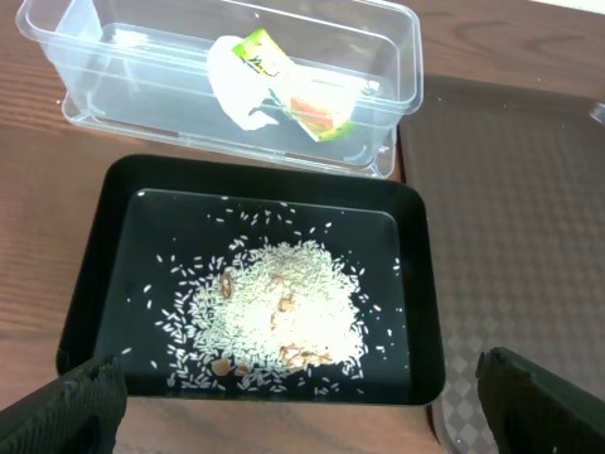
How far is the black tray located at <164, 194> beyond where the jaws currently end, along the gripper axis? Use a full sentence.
The approach-axis offset between the TCP and the black tray located at <164, 194> is 272 millimeters.
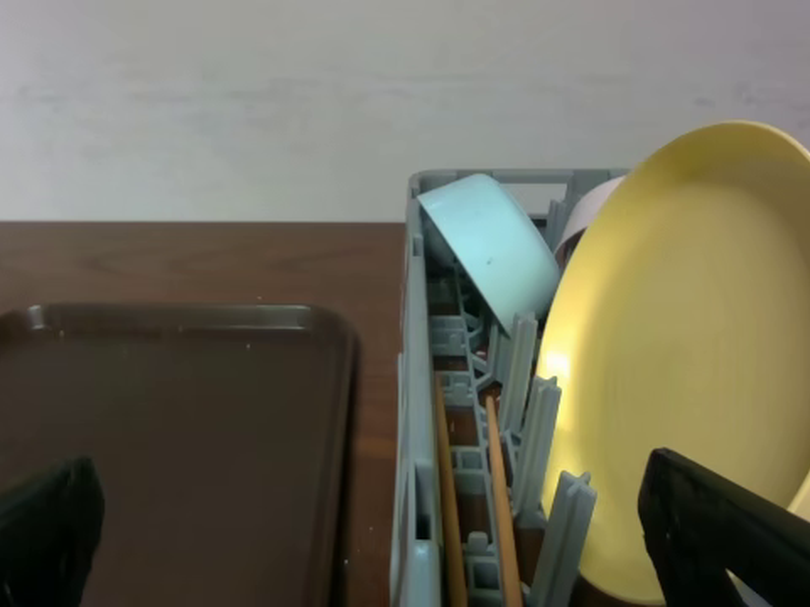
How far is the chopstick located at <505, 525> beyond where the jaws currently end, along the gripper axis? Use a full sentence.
The approach-axis offset between the TCP and the chopstick located at <505, 525> is 121 millimeters.
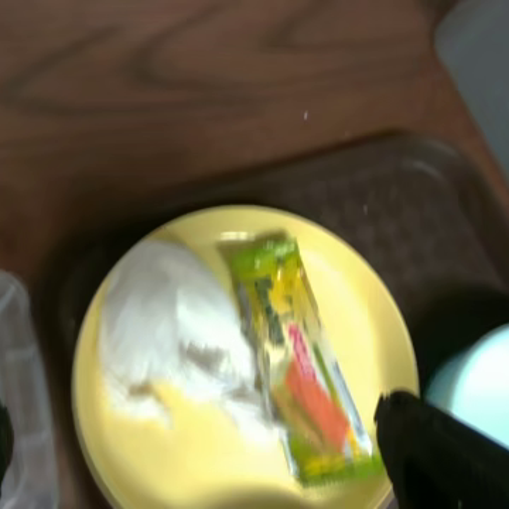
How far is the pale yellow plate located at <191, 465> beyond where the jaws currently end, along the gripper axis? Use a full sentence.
The approach-axis offset between the TCP and the pale yellow plate located at <191, 465> is 98 millimeters.
